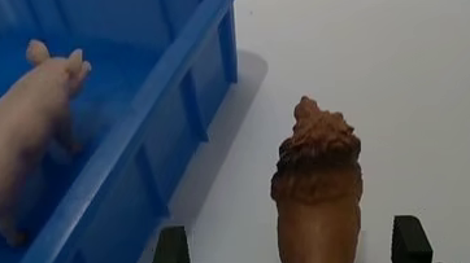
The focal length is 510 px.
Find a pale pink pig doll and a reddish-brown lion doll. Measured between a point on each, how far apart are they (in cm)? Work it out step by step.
Pale pink pig doll: at (12, 139), depth ≈ 20.9 cm
Reddish-brown lion doll: at (317, 204), depth ≈ 17.7 cm
Gap in the image plane ≈ 12.4 cm
Depth gap = 20.9 - 17.7 = 3.2 cm
Distance = √(gap in the image plane² + depth gap²) = √(12.4² + 3.2²) = 12.8 cm
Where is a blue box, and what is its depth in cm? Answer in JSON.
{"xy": [187, 80], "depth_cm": 22.6}
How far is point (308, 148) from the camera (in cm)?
17.8
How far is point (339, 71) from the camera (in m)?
0.310
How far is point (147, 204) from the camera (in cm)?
21.4
